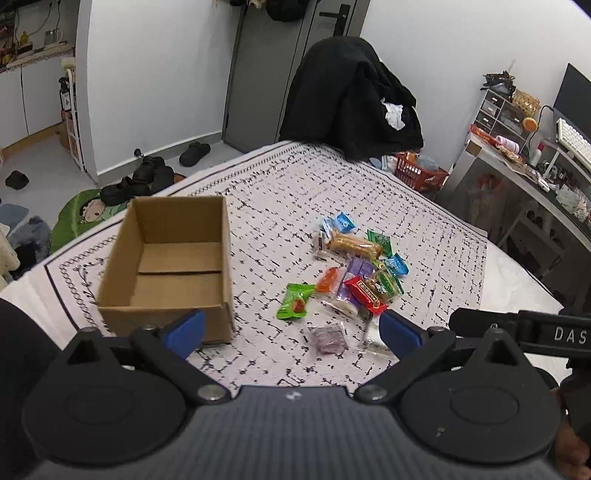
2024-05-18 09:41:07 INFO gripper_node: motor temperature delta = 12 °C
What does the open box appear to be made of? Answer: The open box appears to be made of cardboard.
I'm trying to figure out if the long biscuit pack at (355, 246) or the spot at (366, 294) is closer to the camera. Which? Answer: The spot at (366, 294).
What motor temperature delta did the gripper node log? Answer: The gripper node logged a motor temperature delta of 12 °C.
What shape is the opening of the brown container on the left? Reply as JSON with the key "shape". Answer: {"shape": "rectangular"}
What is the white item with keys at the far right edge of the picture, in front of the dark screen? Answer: A keyboard
